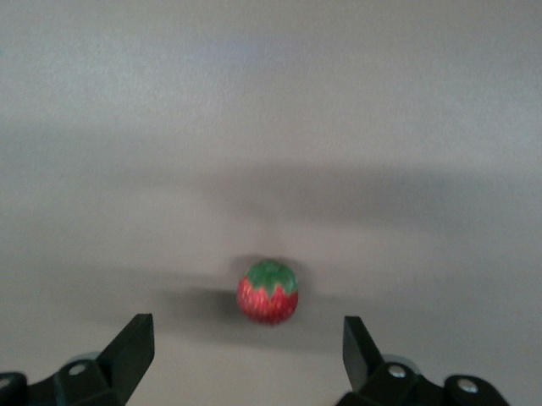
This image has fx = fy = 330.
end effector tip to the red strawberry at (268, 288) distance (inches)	0.8
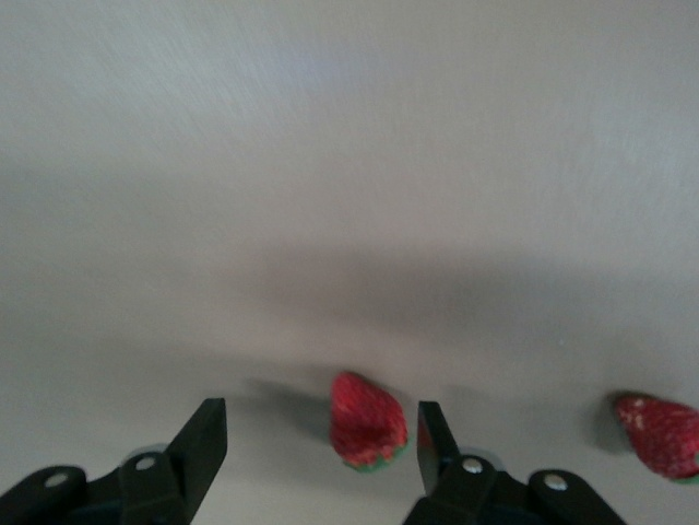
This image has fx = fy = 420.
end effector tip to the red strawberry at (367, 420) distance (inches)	0.7
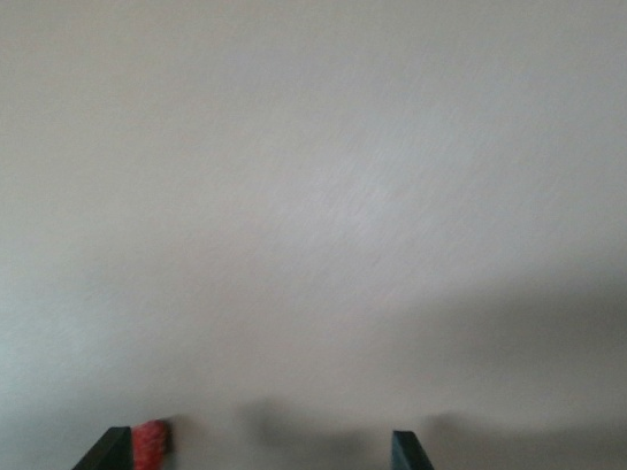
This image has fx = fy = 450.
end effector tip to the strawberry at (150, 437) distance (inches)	3.3
